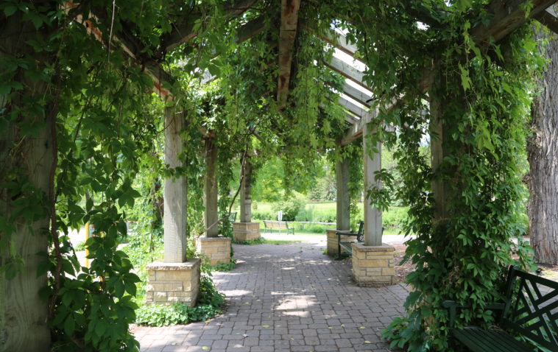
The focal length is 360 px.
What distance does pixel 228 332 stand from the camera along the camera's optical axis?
4328 millimetres

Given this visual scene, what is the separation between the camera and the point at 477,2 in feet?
9.39

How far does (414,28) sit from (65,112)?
280cm

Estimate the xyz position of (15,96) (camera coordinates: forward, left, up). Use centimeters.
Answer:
(161, 117, 36)

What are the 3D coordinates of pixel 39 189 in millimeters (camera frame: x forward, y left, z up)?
(1604, 1064, -60)

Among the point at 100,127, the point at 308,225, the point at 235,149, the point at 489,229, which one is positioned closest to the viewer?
the point at 100,127

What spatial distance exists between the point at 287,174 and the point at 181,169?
16.2ft

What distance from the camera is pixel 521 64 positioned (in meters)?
3.03

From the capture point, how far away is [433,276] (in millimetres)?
3336

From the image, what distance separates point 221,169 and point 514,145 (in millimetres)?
6941

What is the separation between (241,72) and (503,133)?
11.1 ft

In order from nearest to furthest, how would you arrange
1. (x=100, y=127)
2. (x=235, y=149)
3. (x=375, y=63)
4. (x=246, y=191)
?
1. (x=100, y=127)
2. (x=375, y=63)
3. (x=235, y=149)
4. (x=246, y=191)

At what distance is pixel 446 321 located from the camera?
320cm

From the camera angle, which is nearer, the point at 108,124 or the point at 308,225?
the point at 108,124

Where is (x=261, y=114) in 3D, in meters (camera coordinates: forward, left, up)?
(6.48, 0.31, 1.10)

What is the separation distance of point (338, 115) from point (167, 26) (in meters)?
3.78

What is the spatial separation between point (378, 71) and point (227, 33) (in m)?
1.92

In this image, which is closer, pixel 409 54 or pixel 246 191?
pixel 409 54

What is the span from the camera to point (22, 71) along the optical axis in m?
1.62

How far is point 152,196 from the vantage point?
18.2 ft

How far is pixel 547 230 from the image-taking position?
7110 mm

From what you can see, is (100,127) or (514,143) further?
(514,143)

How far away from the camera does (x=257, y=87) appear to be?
556 cm
